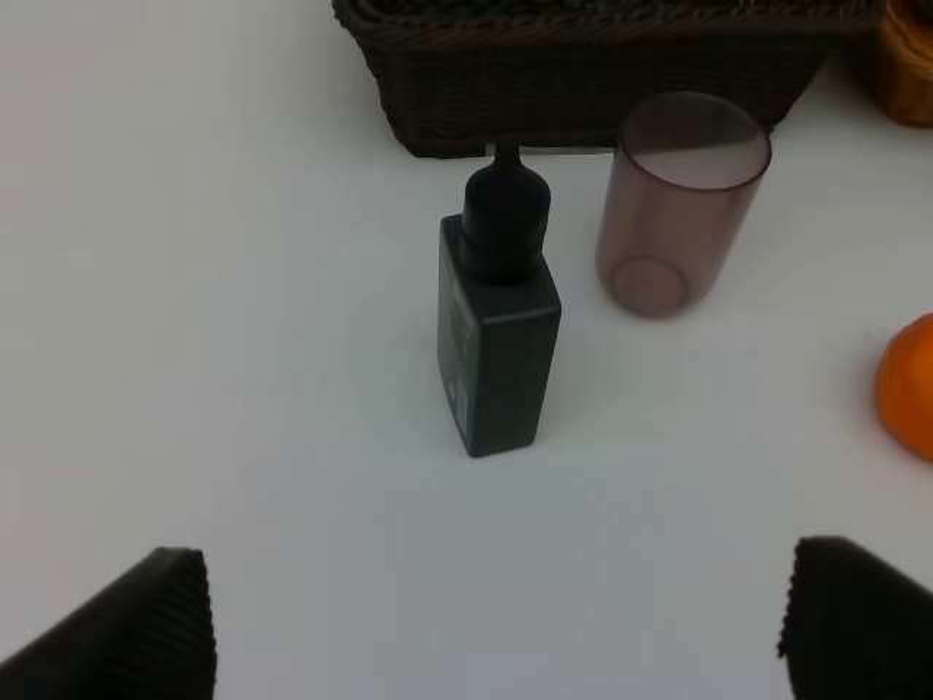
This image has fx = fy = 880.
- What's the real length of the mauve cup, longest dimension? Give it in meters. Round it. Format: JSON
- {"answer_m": 0.11}
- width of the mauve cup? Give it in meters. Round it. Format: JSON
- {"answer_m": 0.06}
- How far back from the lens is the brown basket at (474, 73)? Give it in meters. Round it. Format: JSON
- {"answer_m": 0.47}
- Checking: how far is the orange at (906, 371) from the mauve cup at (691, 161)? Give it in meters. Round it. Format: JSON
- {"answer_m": 0.14}
